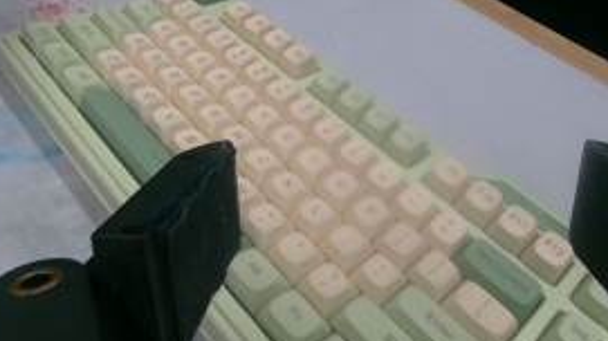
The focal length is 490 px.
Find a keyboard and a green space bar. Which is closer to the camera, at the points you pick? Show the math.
Keyboard: pixel (411, 308), depth ≈ 18.4 cm
Green space bar: pixel (124, 133), depth ≈ 22.1 cm
Depths: 18.4 < 22.1
Answer: keyboard
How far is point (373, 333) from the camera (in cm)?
17.3
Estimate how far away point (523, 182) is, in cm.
30.1
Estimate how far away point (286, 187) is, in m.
0.215
